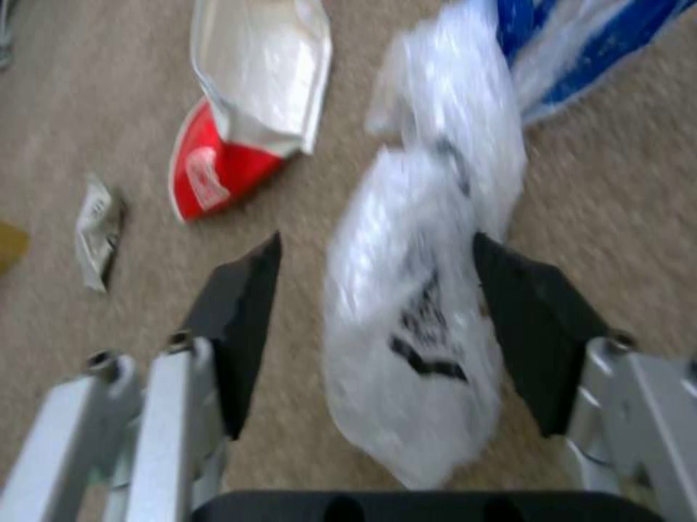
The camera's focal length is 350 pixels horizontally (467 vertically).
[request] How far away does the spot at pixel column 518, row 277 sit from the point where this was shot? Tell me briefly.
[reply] 10.0 centimetres from the camera.
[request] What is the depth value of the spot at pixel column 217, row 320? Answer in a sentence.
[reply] It's about 8.4 centimetres away.
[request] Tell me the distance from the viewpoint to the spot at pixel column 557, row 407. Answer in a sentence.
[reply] It's roughly 8.5 centimetres from the lens.
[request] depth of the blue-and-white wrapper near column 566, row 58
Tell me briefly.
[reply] Roughly 15.9 centimetres.
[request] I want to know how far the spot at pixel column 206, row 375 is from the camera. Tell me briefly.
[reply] Estimated at 7.5 centimetres.
